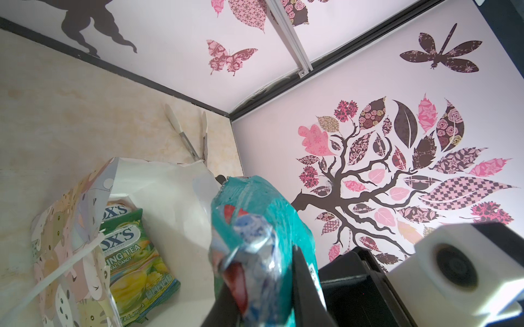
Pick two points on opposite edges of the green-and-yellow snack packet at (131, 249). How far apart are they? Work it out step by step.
Physical span ≈ 15.7 cm
Opposite edges: (119, 216), (152, 307)
Span in the image = √((152 − 119)² + (307 − 216)²) = 97 px
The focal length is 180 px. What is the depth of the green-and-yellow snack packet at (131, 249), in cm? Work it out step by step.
Depth = focal length × physical span / span in the image = 180 × 15.7 / 97 = 29.1 cm
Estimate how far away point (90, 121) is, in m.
0.393
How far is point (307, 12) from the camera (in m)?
0.545
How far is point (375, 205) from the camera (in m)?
0.653
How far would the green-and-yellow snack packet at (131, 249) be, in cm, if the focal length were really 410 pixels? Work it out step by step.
Depth = focal length × physical span / span in the image = 410 × 15.7 / 97 = 66.4 cm
